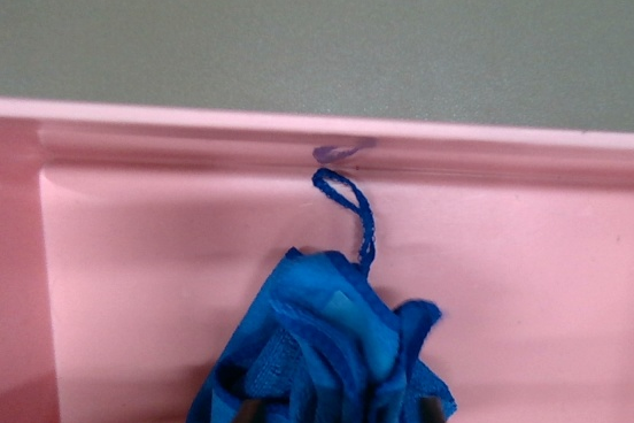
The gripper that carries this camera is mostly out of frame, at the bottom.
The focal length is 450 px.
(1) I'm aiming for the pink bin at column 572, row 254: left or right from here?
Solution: Right
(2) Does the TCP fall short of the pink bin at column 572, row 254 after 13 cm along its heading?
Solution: No
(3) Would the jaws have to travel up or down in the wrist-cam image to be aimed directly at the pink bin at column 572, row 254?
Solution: Up
